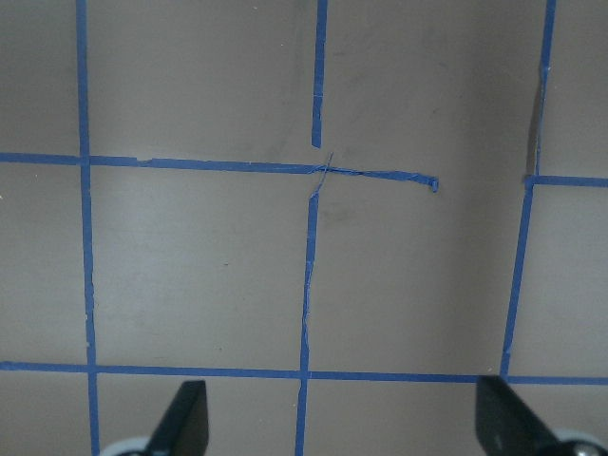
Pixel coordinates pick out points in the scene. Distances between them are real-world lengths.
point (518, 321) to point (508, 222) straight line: 11.9 centimetres.
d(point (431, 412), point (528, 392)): 11.9 centimetres.
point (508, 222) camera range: 49.2 centimetres.
